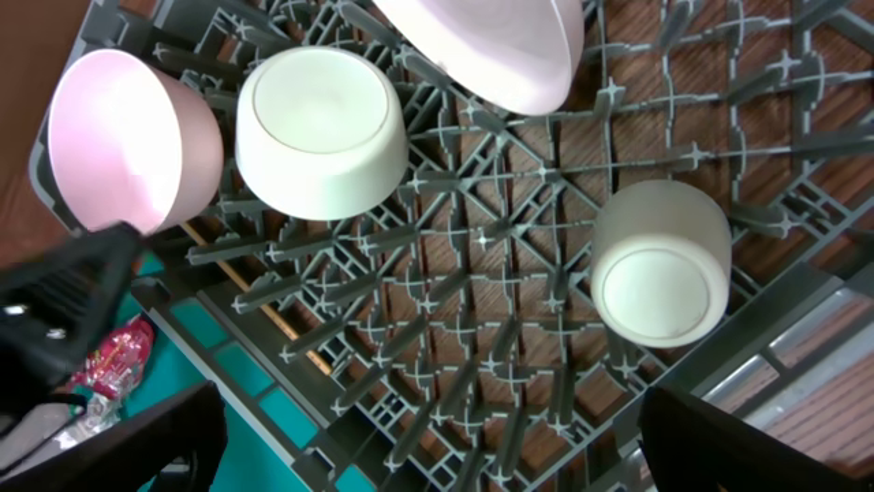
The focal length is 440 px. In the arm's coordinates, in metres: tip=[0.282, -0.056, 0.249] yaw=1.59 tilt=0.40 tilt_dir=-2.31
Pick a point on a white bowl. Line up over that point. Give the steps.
White bowl: at (130, 137)
Where the gripper would land: (526, 254)
Error right in the image ~ -0.252 m
Error up in the image ~ 0.072 m
Image right, in the arm's axes = (cos(yaw), sin(yaw)) = (cos(1.59), sin(1.59)) = (-0.019, 1.000)
Image up, in the arm's axes = (-sin(yaw), cos(yaw)) = (-1.000, -0.019)
Move = error right * image right + error up * image up = -0.252 * (-0.019, 1.000) + 0.072 * (-1.000, -0.019) = (-0.067, -0.253) m
Goal = tip + move = (0.282, -0.056) + (-0.067, -0.253) = (0.215, -0.309) m
Distance to move = sqrt((-0.067)**2 + (-0.253)**2) = 0.262 m
Lined up already (within 0.02 m)? 0.262 >= 0.02, so no
